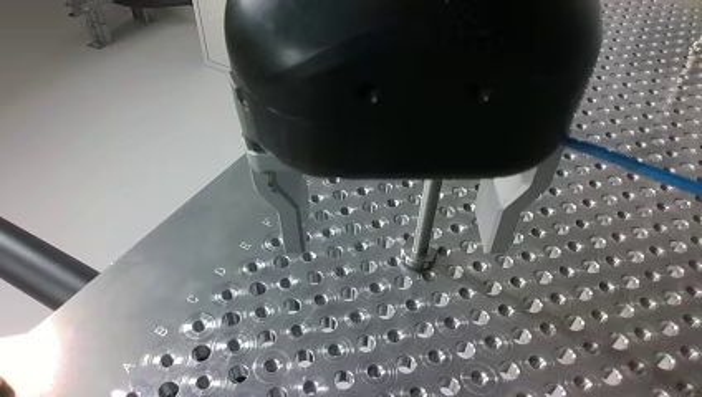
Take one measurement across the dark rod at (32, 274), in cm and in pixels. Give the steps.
Real size ≈ 2.9 cm
Edges: (23, 291), (49, 245)
Size in pixels = √((49 − 23)² + (291 − 245)²) = 53 px
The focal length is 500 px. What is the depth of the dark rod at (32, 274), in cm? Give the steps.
Depth = focal length × real size ÷ size in pixels = 500 × 2.9 ÷ 53 = 27.4 cm
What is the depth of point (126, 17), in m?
1.96
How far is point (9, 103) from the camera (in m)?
1.57
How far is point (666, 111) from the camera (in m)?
0.38
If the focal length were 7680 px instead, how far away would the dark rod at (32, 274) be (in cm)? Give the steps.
Depth = focal length × real size ÷ size in pixels = 7680 × 2.9 ÷ 53 = 420.2 cm
